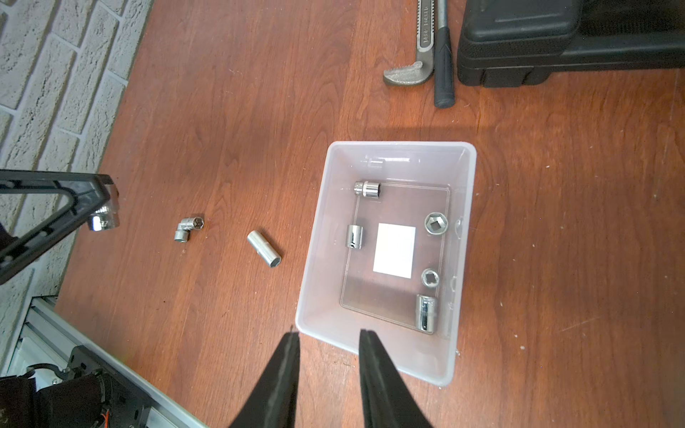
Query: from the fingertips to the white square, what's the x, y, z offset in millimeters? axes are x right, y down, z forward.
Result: (60, -15, 139)
